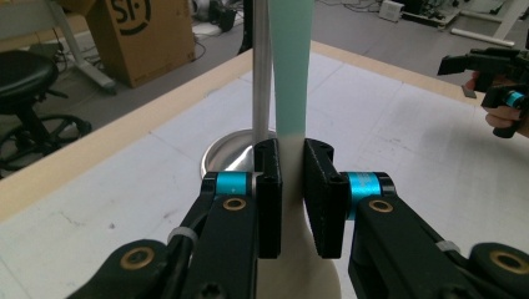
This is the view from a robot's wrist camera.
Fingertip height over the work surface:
18 cm
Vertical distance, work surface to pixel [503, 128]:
4 cm
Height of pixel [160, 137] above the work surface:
0 cm
